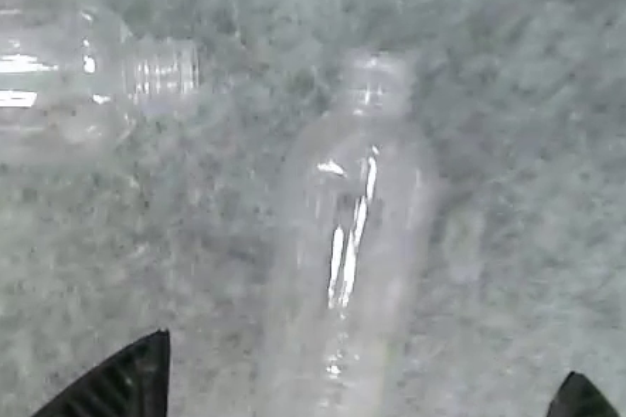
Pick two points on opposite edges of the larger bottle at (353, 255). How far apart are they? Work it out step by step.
Physical size ~ 4.8 cm
Endpoints: (279, 243), (421, 266)
Size in the image = sqrt((421 - 279)**2 + (266 - 243)**2) = 144 px
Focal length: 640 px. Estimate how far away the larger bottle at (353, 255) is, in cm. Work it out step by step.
Distance = focal length * physical size / size in the image = 640 * 4.8 / 144 = 21.3 cm
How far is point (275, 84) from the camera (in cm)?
18.9
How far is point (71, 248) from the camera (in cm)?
20.8
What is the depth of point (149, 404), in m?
0.119
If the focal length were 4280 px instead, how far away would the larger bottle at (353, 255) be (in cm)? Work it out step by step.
Distance = focal length * physical size / size in the image = 4280 * 4.8 / 144 = 142.7 cm
